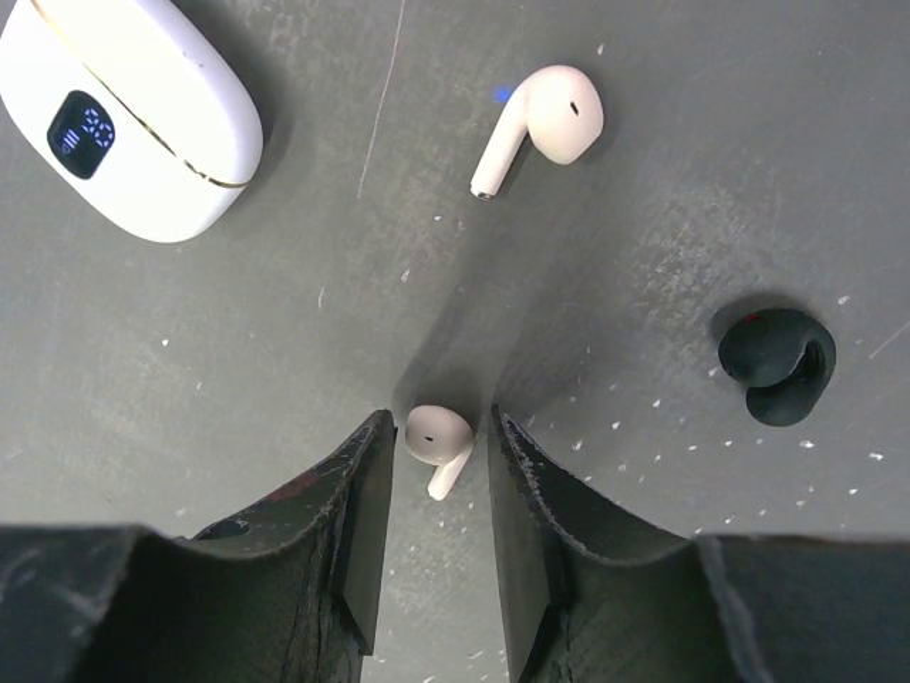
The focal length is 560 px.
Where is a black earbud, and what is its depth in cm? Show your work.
Location: (778, 352)
Endpoints: (745, 385), (831, 335)
Size in pixels = sqrt((831 - 745)**2 + (385 - 335)**2) = 99 px
Physical size ~ 2.1 cm
Depth = focal length * physical size / size in pixels = 560 * 2.1 / 99 = 11.9 cm
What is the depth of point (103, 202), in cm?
12.1
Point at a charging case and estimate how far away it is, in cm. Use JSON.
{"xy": [115, 88], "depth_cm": 10.8}
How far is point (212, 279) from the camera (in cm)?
14.9
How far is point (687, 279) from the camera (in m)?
0.124
